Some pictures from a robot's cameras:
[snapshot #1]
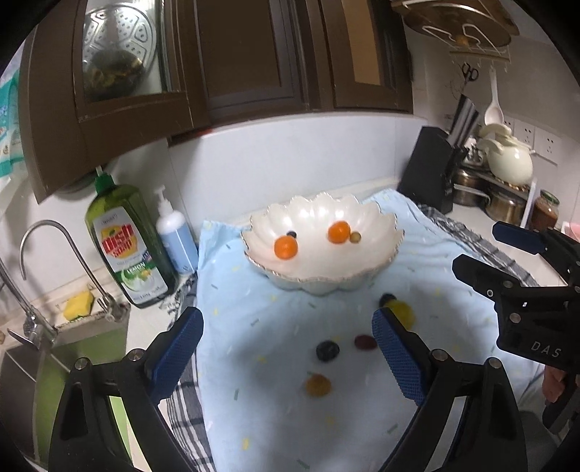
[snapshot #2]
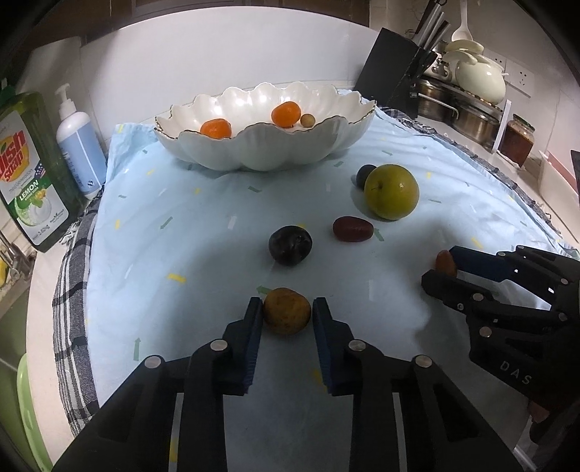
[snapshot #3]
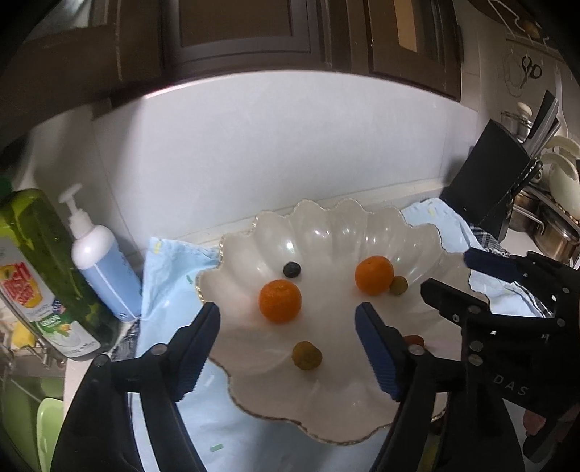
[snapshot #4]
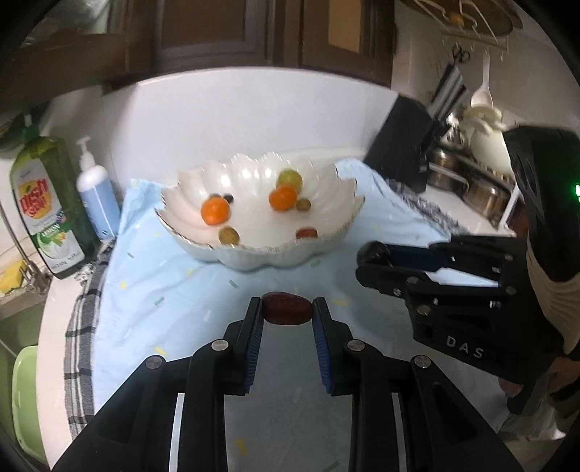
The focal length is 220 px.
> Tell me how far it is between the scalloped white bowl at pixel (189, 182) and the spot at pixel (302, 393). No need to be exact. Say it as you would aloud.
thirty-four centimetres
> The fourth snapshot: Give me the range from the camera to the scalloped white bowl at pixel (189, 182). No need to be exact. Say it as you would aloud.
thirty-three centimetres
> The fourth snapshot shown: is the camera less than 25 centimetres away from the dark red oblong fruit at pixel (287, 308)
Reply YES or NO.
YES
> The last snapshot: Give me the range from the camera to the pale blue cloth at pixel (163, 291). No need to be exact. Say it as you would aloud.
twenty-three centimetres
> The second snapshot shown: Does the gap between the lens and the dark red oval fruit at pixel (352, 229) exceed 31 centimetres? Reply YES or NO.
NO
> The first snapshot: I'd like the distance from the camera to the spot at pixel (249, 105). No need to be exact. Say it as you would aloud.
forty-nine centimetres
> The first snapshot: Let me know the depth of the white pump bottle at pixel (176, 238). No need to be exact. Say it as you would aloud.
thirty-six centimetres
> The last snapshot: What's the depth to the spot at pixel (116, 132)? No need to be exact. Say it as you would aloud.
twenty-five centimetres
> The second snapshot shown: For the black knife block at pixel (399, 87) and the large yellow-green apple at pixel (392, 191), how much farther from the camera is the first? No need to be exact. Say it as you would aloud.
twenty-one centimetres
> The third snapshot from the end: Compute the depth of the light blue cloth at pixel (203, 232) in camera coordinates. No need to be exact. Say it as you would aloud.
seventeen centimetres
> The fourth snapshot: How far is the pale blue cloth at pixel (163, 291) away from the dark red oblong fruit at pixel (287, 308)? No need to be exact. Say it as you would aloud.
eighteen centimetres
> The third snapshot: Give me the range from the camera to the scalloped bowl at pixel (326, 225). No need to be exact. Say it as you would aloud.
thirty centimetres
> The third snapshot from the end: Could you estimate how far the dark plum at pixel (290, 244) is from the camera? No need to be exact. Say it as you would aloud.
fourteen centimetres
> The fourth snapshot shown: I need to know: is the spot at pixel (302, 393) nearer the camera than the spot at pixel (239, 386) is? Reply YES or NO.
NO
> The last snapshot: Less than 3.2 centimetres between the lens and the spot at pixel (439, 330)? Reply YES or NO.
NO
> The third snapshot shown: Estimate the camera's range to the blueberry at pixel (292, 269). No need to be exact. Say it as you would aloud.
twenty-seven centimetres
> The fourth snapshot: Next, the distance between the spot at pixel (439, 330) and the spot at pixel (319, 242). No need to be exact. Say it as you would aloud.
fifteen centimetres
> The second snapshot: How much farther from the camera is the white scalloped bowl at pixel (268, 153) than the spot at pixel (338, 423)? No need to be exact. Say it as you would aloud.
nine centimetres
